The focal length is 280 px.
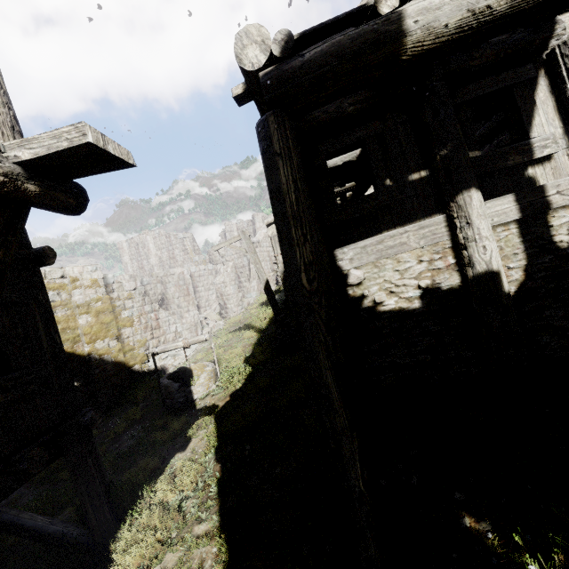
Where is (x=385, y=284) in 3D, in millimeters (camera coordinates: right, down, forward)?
(1775, -8, 5004)

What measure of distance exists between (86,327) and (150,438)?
6676 mm

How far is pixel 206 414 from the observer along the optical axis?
8211 mm

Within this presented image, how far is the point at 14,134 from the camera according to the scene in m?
2.03

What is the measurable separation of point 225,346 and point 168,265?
20.9 metres

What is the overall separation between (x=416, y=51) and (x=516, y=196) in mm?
3094

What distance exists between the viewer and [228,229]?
1496 inches

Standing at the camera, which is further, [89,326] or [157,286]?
[157,286]

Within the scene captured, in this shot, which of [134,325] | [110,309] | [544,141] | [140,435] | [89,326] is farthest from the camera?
[134,325]

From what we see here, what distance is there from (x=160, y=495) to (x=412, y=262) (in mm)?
6281

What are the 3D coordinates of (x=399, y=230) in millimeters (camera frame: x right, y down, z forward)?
(1963, -917, 4852)

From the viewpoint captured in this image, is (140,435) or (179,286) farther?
(179,286)

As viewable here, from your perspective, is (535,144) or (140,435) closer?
(535,144)

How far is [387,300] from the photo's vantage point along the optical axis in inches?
197

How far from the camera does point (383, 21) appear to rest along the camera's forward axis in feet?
9.00

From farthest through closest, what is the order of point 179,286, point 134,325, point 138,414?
point 179,286 → point 134,325 → point 138,414

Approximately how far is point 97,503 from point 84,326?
32.3 feet

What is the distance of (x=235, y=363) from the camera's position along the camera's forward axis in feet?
37.8

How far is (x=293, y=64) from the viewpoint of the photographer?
2.88 metres

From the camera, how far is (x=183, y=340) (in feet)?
34.3

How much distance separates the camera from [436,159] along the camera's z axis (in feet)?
15.2

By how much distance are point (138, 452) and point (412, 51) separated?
10544 millimetres

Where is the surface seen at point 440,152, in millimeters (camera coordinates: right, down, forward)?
(2485, -2103, 4531)
